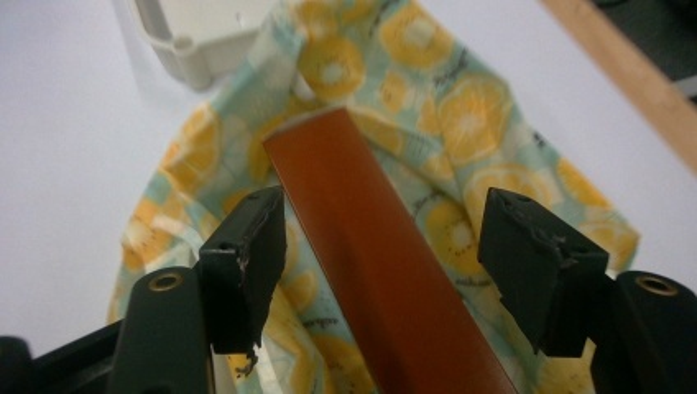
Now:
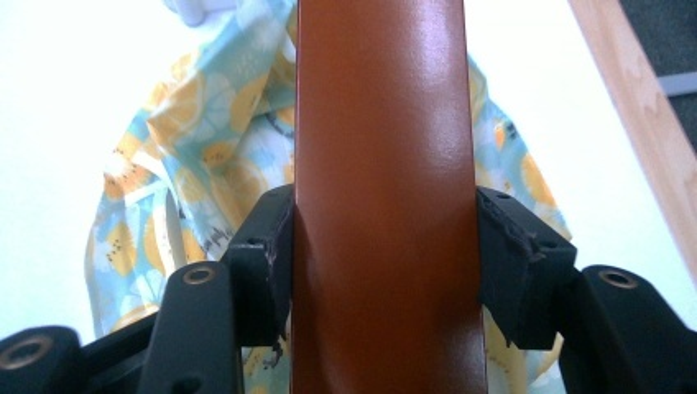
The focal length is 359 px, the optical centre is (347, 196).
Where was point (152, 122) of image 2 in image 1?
[170, 170]
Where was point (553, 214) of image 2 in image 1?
[609, 215]
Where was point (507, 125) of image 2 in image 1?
[533, 133]
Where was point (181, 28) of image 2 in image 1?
[188, 96]
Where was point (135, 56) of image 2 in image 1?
[147, 126]
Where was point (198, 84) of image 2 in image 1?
[214, 128]
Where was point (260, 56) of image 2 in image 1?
[274, 95]
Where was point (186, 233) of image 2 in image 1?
hidden
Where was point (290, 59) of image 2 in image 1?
[303, 97]
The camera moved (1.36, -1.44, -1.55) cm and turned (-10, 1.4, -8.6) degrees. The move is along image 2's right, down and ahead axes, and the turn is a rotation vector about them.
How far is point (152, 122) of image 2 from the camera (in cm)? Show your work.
Match in image 1: (170, 170)
Lens distortion: small
Corrected for the turn = (170, 170) rotated by (10, -1.4, 8.6) degrees = (163, 76)
Shift in y = 76 − 122 = -46 px
Pixels from centre = 76 − 196 = -120 px
Depth = (focal length × move down − pixels from centre × move ahead) / shift = (359 × (-1.44) − (-120) × (-1.55)) / (-46) = (-516.96 − 186) / (-46) = -702.96 / (-46) = 15.3 cm
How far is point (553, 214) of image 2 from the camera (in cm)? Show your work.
Match in image 1: (609, 215)
Lens distortion: small
Corrected for the turn = (609, 215) rotated by (10, -1.4, 8.6) degrees = (594, 190)
Shift in x = 594 − 553 = 41 px
Pixels from centre = 594 − 347 = 247 px
Depth = (focal length × move right − pixels from centre × move ahead) / shift = (359 × 1.36 − 247 × (-1.55)) / 41 = (488.24 − (-382.85)) / 41 = 871.09 / 41 = 21.2 cm
